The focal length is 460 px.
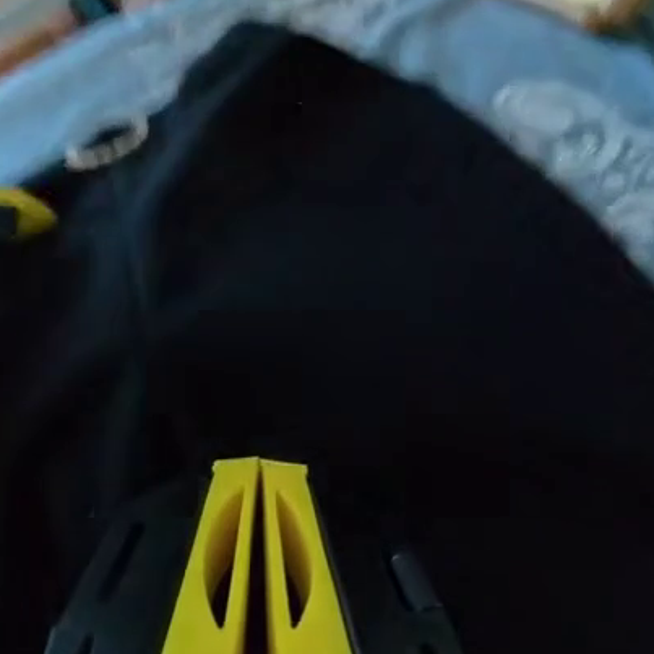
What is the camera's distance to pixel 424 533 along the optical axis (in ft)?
0.65

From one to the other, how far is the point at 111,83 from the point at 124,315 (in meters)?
0.43

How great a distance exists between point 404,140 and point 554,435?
24.5 centimetres

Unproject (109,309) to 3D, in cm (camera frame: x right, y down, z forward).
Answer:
(-14.3, -1.8, 28.7)

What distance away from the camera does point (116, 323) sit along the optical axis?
27.9 centimetres

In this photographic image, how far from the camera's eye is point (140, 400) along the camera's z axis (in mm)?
246

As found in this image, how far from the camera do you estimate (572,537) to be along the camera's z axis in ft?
0.63

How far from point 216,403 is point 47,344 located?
138 mm

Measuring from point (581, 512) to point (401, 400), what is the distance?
109 millimetres

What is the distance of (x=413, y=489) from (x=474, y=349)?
87mm

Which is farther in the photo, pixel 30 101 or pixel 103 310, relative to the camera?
pixel 30 101

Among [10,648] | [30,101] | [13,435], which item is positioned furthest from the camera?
[30,101]

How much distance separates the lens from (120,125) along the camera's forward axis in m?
0.46

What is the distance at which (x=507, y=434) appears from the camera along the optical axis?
223 millimetres

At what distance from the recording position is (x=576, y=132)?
1.248 ft

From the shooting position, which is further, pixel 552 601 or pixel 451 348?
pixel 451 348

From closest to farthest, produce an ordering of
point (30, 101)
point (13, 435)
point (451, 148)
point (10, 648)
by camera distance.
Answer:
point (10, 648) < point (13, 435) < point (451, 148) < point (30, 101)

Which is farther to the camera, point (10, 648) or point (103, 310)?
point (103, 310)

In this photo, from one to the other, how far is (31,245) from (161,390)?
0.682 ft

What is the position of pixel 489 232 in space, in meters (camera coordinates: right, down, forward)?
(0.105, -0.065, 0.299)

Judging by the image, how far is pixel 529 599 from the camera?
6.96 inches

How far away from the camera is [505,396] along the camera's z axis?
0.23m

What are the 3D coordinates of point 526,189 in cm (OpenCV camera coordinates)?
(14.3, -10.6, 32.2)
